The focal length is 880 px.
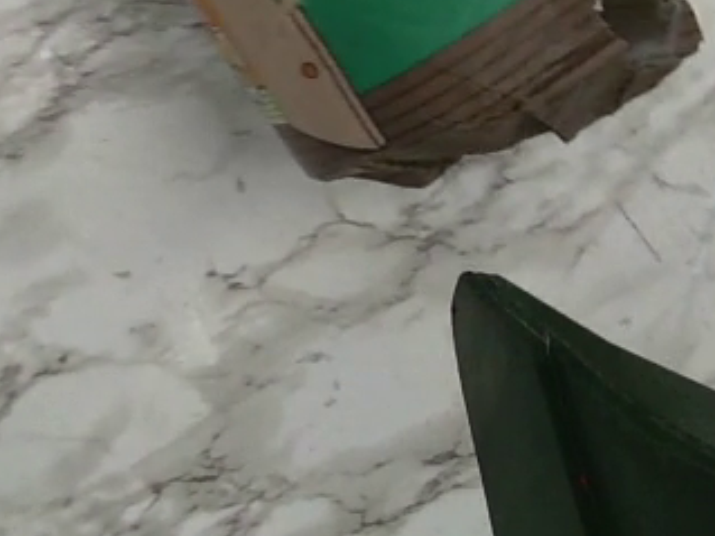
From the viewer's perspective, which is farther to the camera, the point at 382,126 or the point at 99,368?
the point at 99,368

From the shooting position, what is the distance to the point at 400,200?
1.104ft

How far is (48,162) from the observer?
309 millimetres

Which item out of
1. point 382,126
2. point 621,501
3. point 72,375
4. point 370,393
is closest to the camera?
point 621,501

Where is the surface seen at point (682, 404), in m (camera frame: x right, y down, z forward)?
(0.033, 0.014, 0.096)

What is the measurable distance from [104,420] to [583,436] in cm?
27.4

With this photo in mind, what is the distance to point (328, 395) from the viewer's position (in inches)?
13.98

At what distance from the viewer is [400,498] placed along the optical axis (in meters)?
0.374

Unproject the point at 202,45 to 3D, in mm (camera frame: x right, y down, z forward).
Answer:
(-56, -80, 307)

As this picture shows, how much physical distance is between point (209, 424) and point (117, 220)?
0.295 ft

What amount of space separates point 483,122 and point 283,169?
11.2 centimetres

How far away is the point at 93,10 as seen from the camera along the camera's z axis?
0.296 m

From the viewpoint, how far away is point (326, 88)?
230 mm

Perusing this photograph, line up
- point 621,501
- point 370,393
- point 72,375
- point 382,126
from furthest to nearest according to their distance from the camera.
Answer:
point 370,393, point 72,375, point 382,126, point 621,501

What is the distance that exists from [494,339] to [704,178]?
0.255 meters

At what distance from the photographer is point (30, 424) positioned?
33.7 centimetres

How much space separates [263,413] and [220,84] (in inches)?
5.16

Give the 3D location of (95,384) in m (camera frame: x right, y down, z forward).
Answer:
(-0.102, 0.045, 0.337)

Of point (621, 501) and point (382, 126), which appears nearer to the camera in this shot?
point (621, 501)

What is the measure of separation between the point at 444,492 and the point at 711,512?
31.0cm

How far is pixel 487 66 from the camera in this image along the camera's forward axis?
22.1 cm

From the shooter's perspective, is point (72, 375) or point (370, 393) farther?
point (370, 393)

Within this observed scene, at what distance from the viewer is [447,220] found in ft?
1.122
